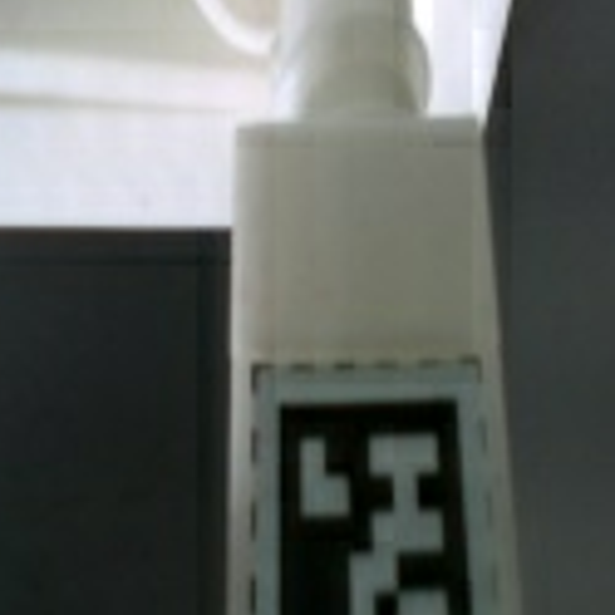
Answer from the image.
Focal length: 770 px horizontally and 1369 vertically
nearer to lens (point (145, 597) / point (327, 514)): point (327, 514)
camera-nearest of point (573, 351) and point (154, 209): point (154, 209)
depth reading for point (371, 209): 83 millimetres
